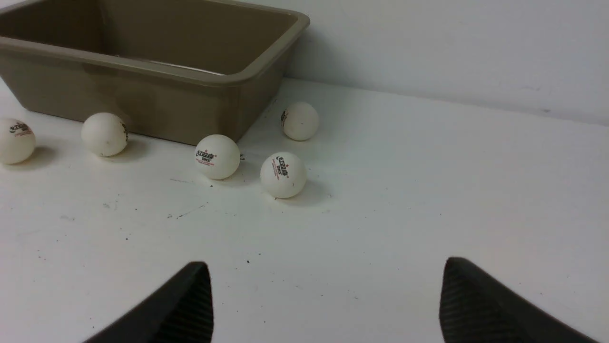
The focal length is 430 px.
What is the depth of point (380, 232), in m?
0.358
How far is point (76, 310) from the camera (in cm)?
27.8
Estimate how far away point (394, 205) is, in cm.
38.7
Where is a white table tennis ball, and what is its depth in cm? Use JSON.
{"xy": [17, 138], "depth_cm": 37.8}
